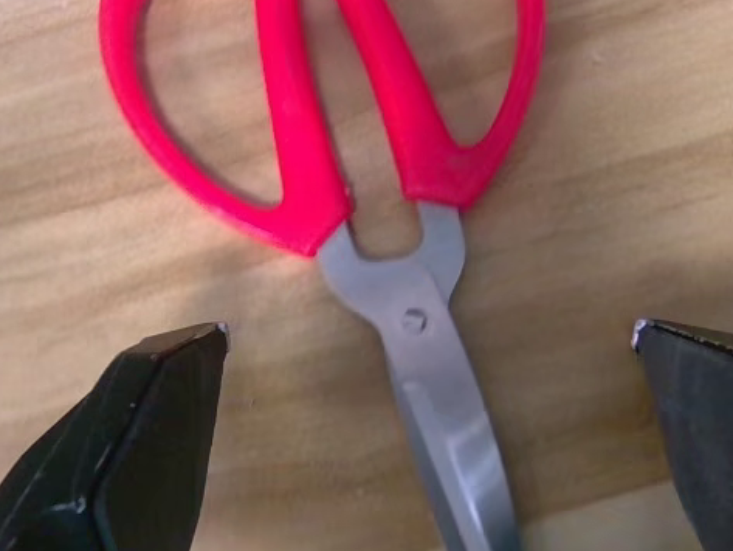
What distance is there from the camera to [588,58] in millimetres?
121

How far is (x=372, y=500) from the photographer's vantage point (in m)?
0.104

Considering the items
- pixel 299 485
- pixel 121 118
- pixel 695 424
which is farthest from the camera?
pixel 121 118

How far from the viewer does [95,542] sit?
61mm

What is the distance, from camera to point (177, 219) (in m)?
0.123

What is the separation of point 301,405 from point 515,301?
0.141 ft

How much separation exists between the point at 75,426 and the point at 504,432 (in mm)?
67

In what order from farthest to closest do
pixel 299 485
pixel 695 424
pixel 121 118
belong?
1. pixel 121 118
2. pixel 299 485
3. pixel 695 424

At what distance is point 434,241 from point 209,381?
4.6cm

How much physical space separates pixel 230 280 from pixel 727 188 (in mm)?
95

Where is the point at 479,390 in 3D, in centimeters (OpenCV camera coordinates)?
(2.0, 2.0, 10.5)

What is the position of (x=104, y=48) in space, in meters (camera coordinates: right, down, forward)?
(-0.055, -0.047, 0.129)

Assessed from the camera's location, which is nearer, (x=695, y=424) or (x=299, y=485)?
(x=695, y=424)

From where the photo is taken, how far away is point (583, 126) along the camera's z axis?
4.61 inches

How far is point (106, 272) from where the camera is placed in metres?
0.122

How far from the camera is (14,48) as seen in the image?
0.454 ft

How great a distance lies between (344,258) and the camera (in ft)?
0.367

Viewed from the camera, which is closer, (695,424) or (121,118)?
(695,424)

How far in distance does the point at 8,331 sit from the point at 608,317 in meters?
0.115

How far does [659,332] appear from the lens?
9.3 centimetres

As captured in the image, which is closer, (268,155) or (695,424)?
(695,424)

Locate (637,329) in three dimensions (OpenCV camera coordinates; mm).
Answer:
(47, 9, 104)

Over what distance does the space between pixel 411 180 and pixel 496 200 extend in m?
0.017
